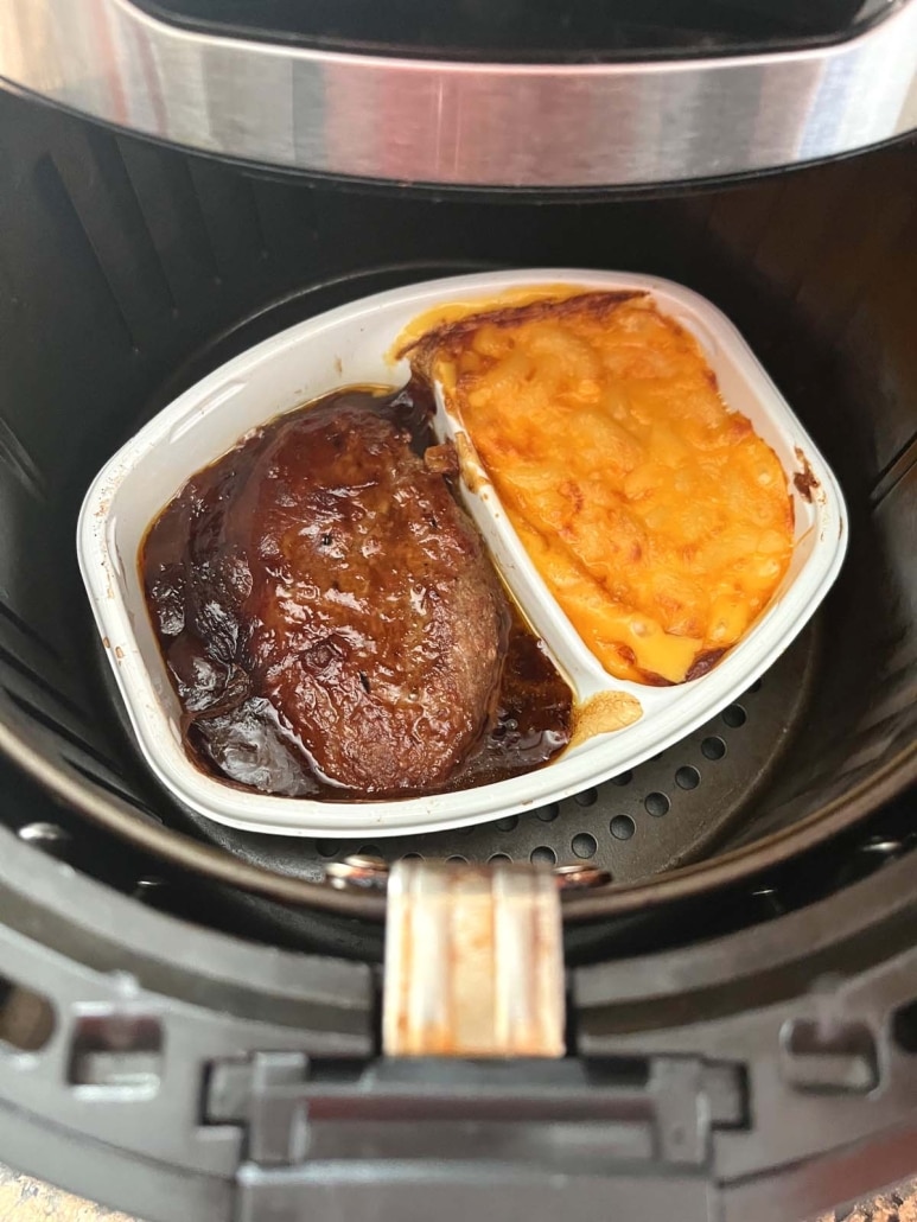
The depth of the melted cheese is 30.4cm.
The camera is separated from the salisbury steak patty by 29.1cm.
distance from the melted cheese at 625,477 to the salisbury steak patty at 331,605 is roughly 7.9cm
The depth gap between point 393,146 and the farther point 441,329 is 12.2cm.
